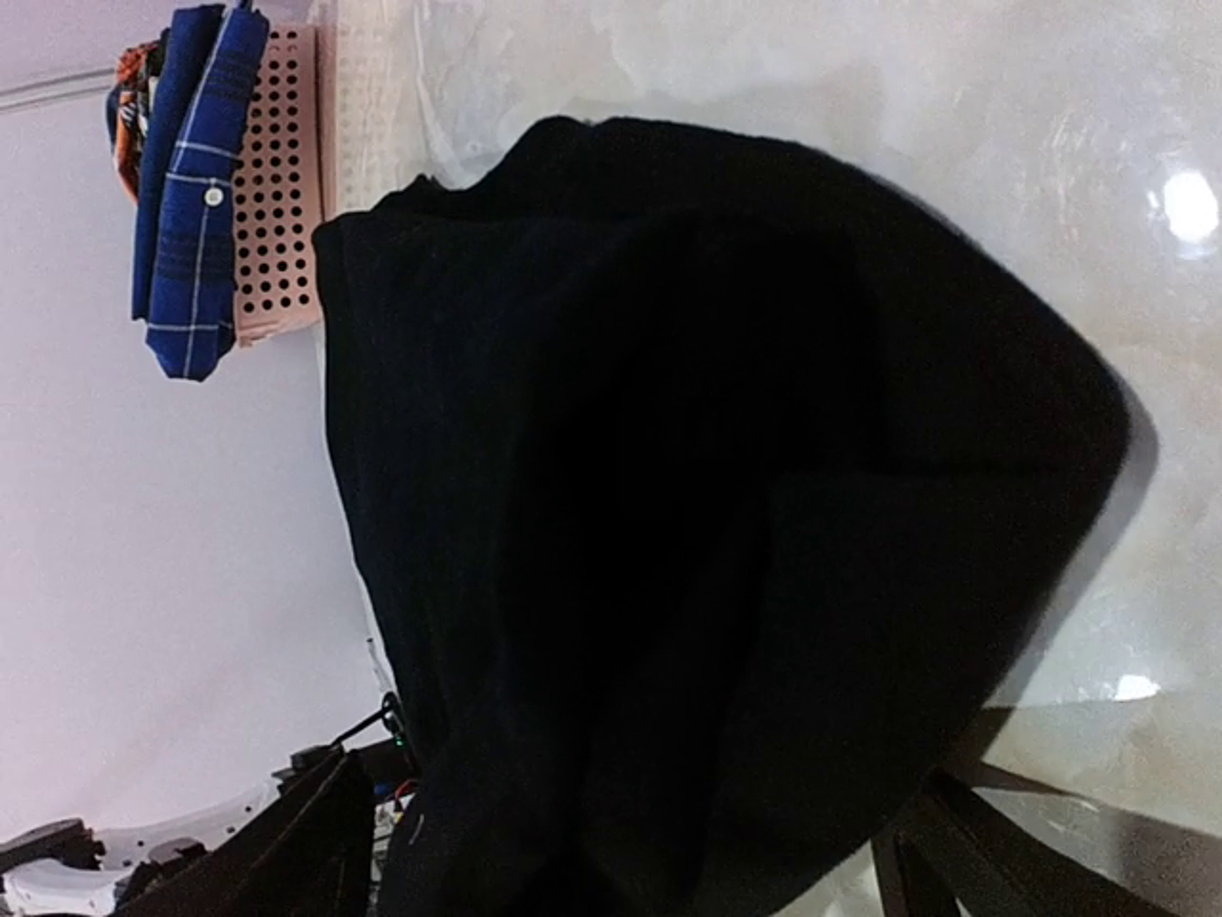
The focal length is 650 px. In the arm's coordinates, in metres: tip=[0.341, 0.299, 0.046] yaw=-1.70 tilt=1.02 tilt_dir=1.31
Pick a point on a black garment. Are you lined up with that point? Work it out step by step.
Black garment: at (722, 469)
Where the gripper would land if lowered vertically: (622, 792)
Error right in the image ≈ -0.002 m
Error up in the image ≈ 0.050 m
Image right, in the arm's axes = (cos(yaw), sin(yaw)) = (cos(-1.70), sin(-1.70)) = (-0.129, -0.992)
Image up, in the arm's axes = (-sin(yaw), cos(yaw)) = (0.992, -0.129)
Move = error right × image right + error up × image up = -0.002 × (-0.129, -0.992) + 0.050 × (0.992, -0.129) = (0.050, -0.004) m
Target = tip + move = (0.341, 0.299) + (0.050, -0.004) = (0.391, 0.295) m
Length of the move = √(0.050² + (-0.004)²) = 0.050 m
Lined up (within 0.02 m)? 0.050 ≥ 0.02, so no
